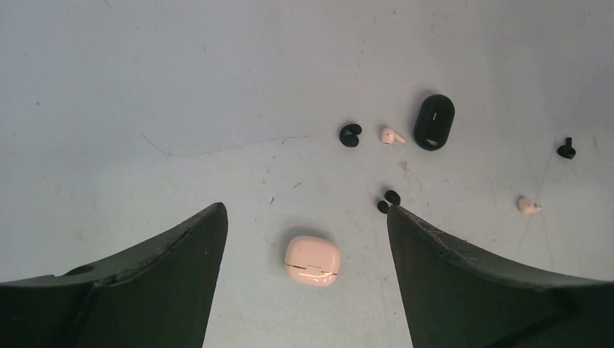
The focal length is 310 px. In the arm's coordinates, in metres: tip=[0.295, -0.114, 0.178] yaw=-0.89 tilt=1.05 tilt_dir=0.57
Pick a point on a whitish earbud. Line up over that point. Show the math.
Whitish earbud: pixel (391, 135)
Going straight down, the gripper lands at: (275, 219)
Offset right in the picture: about 0.127 m
Offset up in the picture: about 0.090 m
Picture right, in the arm's axes = (cos(yaw), sin(yaw)) = (cos(-0.89), sin(-0.89)) = (0.629, -0.777)
Picture up, in the arm's axes = (-sin(yaw), cos(yaw)) = (0.777, 0.629)
Move = offset right * picture right + offset up * picture up = 0.127 * (0.629, -0.777) + 0.090 * (0.777, 0.629) = (0.150, -0.042) m
Target = tip + move = (0.295, -0.114) + (0.150, -0.042) = (0.445, -0.156) m
Distance to move = sqrt(0.150^2 + (-0.042)^2) = 0.156 m
Lined up to begin with (within 0.02 m)? 0.156 >= 0.02, so no
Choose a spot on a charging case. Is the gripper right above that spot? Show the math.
Charging case: pixel (312, 261)
Going straight down, the gripper lands at: (275, 219)
Offset right in the picture: about 0.033 m
Offset up in the picture: about -0.040 m
Picture right, in the arm's axes = (cos(yaw), sin(yaw)) = (cos(-0.89), sin(-0.89)) = (0.629, -0.777)
Picture up, in the arm's axes = (-sin(yaw), cos(yaw)) = (0.777, 0.629)
Move = offset right * picture right + offset up * picture up = 0.033 * (0.629, -0.777) + (-0.040) * (0.777, 0.629) = (-0.010, -0.051) m
Target = tip + move = (0.295, -0.114) + (-0.010, -0.051) = (0.285, -0.165) m
Distance to move = sqrt((-0.010)^2 + (-0.051)^2) = 0.052 m
Lined up (within 0.02 m)? 0.052 >= 0.02, so no
